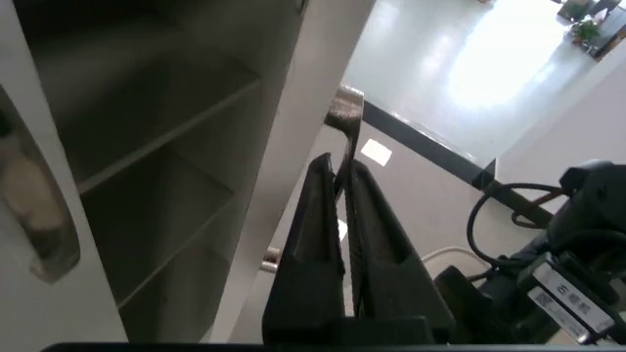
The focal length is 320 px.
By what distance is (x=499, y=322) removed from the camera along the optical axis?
0.774ft

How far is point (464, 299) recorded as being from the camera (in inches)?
9.98

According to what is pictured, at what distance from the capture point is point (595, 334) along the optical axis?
164 millimetres

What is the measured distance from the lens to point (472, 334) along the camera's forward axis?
0.797ft

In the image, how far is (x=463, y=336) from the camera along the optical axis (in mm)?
244

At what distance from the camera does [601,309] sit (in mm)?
166

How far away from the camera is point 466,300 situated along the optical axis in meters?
0.252
